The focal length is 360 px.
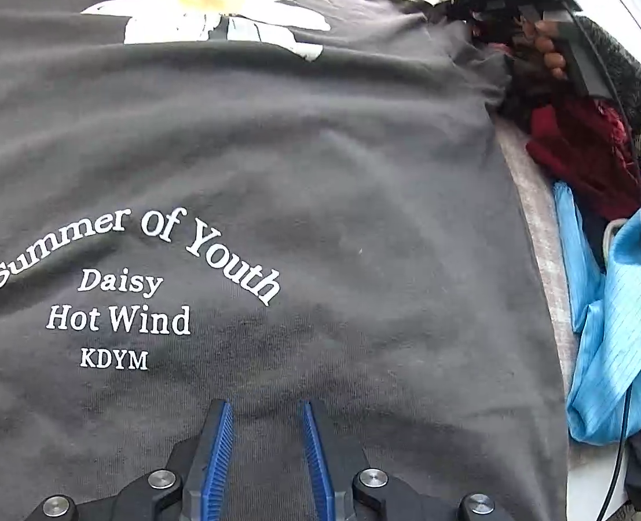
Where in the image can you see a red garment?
(581,150)

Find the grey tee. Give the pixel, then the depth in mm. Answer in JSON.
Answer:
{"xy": [251, 168], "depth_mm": 152}

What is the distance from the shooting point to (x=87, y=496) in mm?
79

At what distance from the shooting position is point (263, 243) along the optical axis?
0.140m

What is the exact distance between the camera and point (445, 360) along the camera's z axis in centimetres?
14.3

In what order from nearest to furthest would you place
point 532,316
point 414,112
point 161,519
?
point 161,519, point 532,316, point 414,112

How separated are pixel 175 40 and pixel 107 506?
0.776ft

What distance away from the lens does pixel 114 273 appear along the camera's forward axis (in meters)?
0.116

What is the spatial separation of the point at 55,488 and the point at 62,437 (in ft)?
0.063

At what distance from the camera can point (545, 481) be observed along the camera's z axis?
133 millimetres

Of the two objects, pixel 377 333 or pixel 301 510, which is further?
pixel 377 333

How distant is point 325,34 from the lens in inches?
9.07

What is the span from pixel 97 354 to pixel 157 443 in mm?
37

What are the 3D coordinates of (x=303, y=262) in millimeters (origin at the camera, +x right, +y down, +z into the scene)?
(-7, 1, 142)

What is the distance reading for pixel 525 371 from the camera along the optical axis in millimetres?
156

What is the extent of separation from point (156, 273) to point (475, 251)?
15.5 cm

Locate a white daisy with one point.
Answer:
(216, 6)

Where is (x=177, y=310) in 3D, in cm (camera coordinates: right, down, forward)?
(-5.0, 1.7, 11.7)

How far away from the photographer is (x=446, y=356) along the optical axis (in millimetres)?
144

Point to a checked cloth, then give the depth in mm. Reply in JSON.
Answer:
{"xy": [529, 197], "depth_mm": 236}

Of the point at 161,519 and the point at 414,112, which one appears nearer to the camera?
the point at 161,519
